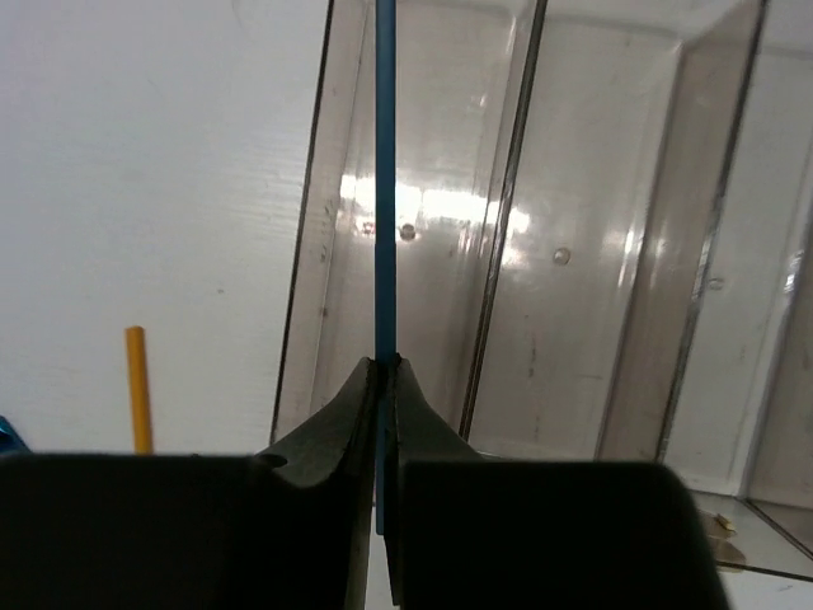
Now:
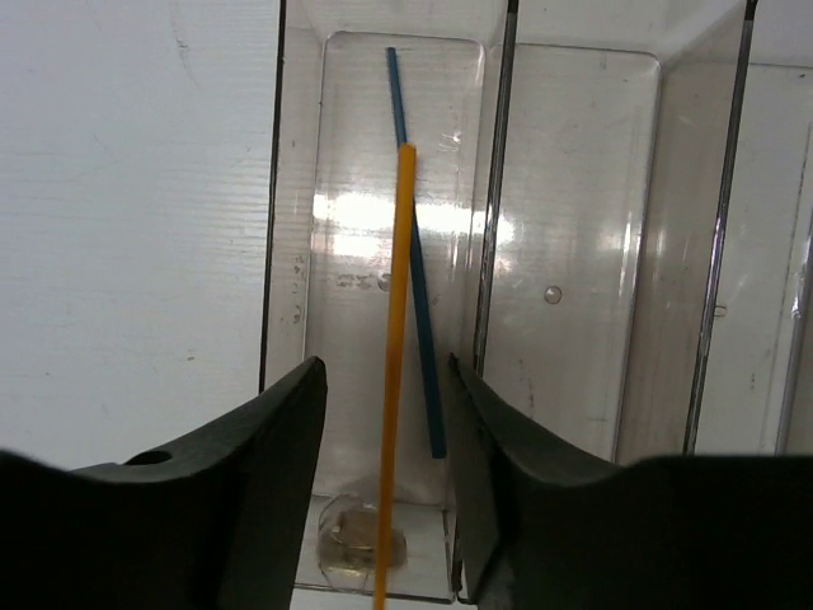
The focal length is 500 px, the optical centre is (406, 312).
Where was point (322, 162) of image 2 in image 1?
[356, 115]
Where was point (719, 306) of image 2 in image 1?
[716, 279]
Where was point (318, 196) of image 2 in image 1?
[350, 147]
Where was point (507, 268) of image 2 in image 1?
[521, 229]
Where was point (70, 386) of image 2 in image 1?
[109, 308]
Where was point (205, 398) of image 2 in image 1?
[231, 328]
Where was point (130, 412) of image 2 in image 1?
[162, 336]
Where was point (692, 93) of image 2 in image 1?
[710, 75]
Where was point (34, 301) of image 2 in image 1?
[83, 227]
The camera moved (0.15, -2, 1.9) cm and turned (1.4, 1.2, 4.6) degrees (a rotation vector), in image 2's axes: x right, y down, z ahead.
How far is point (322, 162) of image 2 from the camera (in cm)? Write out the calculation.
Same point in image 1: (356, 115)
Lens distortion: small
Corrected for the turn = (356, 115) rotated by (-1.4, -1.2, -4.6) degrees = (331, 133)
Parallax in y = 133 − 162 = -29 px
Pixels from centre = 133 − 312 = -179 px
Depth = (focal length × move down − pixels from centre × move ahead) / parallax = (500 × (-2) − (-179) × 1.9) / (-29) = (-1000 − (-340.1)) / (-29) = -659.9 / (-29) = 22.8 cm
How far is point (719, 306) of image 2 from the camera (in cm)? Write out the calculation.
Same point in image 1: (716, 279)
Lens distortion: small
Corrected for the turn = (716, 279) rotated by (-1.4, -1.2, -4.6) degrees = (698, 268)
Parallax in y = 268 − 306 = -38 px
Pixels from centre = 268 − 312 = -44 px
Depth = (focal length × move down − pixels from centre × move ahead) / parallax = (500 × (-2) − (-44) × 1.9) / (-38) = (-1000 − (-83.6)) / (-38) = -916.4 / (-38) = 24.1 cm
